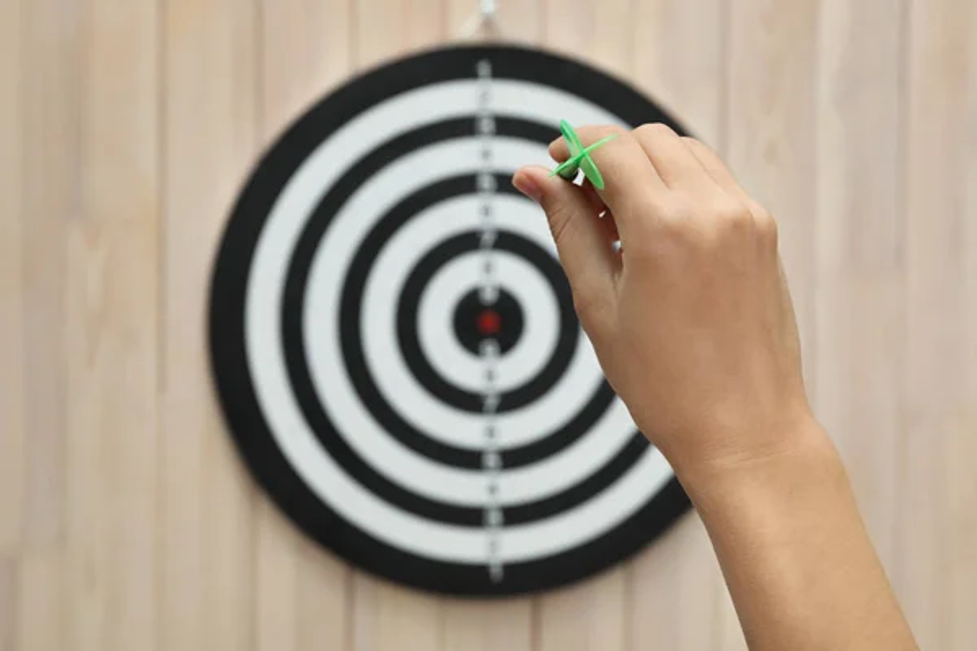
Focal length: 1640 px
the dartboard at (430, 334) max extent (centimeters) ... 38.5
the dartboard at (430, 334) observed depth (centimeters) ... 118.5
